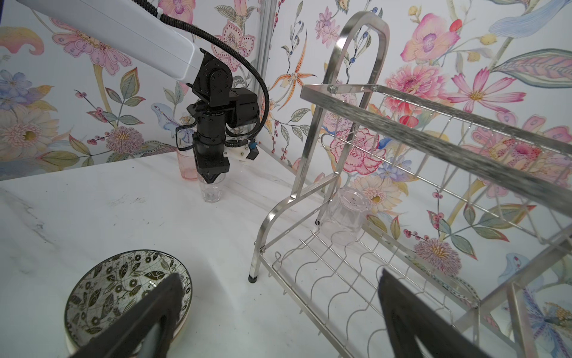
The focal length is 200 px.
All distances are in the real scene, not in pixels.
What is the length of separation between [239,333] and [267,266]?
0.096m

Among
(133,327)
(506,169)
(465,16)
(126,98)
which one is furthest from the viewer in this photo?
(126,98)

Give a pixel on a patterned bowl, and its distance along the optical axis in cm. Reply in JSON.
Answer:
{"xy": [124, 288], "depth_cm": 26.1}

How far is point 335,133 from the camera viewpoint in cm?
62.0

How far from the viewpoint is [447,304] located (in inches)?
16.56

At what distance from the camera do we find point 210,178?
1.560 feet

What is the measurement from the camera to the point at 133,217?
1.393 feet

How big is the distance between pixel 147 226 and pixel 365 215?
0.443m

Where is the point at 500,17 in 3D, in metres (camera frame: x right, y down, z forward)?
(0.387, -0.247, 0.347)

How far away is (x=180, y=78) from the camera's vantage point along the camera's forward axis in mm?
291

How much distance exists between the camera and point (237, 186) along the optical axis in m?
0.583

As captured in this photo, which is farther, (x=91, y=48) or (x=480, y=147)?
(x=91, y=48)

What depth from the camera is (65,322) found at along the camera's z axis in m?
0.184

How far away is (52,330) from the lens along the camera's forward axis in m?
0.261

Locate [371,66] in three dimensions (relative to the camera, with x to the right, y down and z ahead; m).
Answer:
(0.238, -0.247, 0.513)

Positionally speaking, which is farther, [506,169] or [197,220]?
[197,220]

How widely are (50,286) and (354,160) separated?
66.8 cm

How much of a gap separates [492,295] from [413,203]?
0.704 feet
